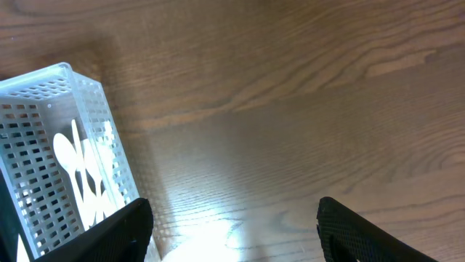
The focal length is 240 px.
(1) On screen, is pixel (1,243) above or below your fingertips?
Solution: below
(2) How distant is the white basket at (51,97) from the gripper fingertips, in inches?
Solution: 15.7
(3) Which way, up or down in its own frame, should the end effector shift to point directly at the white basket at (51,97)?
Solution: down
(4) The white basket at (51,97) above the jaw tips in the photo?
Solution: yes
